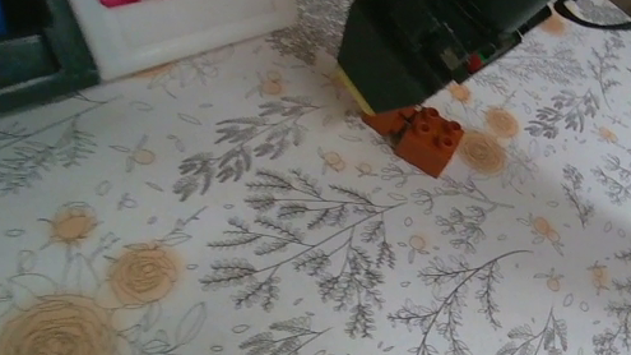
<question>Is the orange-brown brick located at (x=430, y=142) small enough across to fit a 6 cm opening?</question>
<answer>yes</answer>
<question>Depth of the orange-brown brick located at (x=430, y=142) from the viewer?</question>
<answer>29.9 cm</answer>
